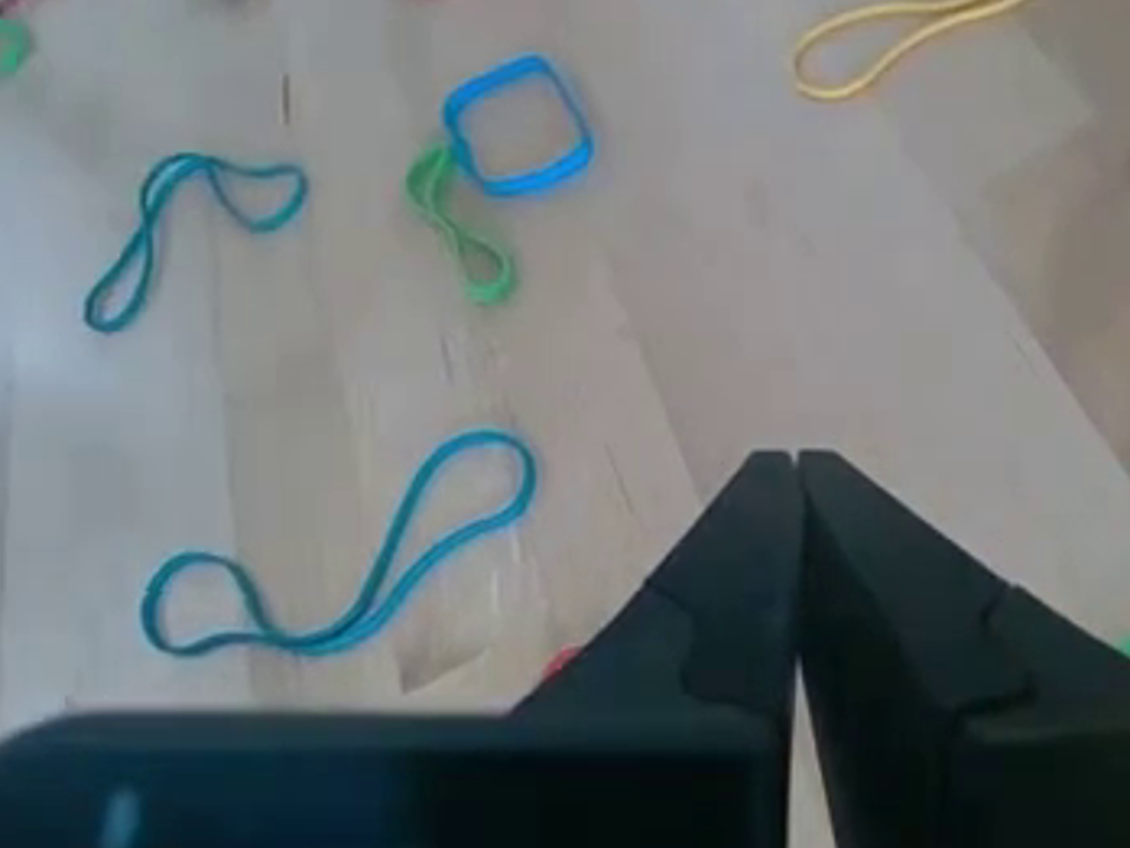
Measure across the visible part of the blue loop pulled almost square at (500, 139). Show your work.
Actual size ≈ 4.8 cm
Opposite edges: (455, 162), (577, 101)
Size in the image = √((577 − 455)² + (162 − 101)²) = 136 px
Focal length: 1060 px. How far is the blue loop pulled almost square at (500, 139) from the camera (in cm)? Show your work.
Depth = focal length × actual size ÷ size in the image = 1060 × 4.8 ÷ 136 = 37.4 cm
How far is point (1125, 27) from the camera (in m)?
0.292
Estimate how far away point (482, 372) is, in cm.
32.0
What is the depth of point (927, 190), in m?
0.291
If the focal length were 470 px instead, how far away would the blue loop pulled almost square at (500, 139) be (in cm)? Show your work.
Depth = focal length × actual size ÷ size in the image = 470 × 4.8 ÷ 136 = 16.6 cm
